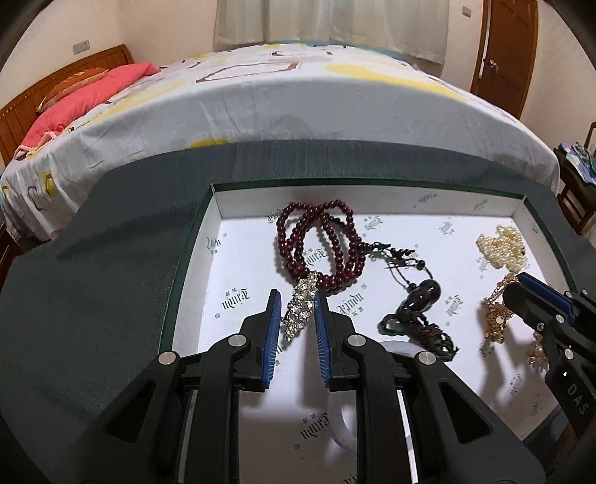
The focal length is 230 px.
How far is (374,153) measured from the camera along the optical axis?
270 millimetres

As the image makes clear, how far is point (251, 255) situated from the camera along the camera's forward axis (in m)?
0.159

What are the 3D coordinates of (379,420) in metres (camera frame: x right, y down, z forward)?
(0.021, 0.047, 0.043)

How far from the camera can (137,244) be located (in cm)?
17.5

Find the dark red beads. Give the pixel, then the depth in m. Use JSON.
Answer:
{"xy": [316, 238], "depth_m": 0.168}

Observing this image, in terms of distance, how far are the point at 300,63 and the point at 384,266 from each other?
501 mm

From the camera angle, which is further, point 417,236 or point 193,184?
point 193,184

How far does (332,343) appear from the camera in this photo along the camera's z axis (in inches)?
3.10

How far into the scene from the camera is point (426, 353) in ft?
0.215

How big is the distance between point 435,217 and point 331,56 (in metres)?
0.659

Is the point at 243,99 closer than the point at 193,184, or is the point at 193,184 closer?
the point at 193,184

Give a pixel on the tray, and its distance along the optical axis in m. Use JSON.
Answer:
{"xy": [193, 238], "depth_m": 0.134}

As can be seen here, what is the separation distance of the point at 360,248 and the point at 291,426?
0.397 ft

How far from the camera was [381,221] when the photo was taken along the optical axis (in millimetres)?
178

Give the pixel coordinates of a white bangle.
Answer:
[340,427]

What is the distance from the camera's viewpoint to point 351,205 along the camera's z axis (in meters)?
0.175

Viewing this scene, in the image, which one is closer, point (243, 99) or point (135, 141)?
point (243, 99)

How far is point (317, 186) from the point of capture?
0.535 feet

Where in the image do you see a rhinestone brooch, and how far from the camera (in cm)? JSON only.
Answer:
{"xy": [300, 310], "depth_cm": 12.4}

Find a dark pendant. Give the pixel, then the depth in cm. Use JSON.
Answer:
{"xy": [418, 298], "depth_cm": 12.2}

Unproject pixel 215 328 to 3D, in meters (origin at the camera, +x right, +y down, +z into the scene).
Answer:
(-0.050, 0.054, 0.125)

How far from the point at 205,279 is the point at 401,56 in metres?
1.824
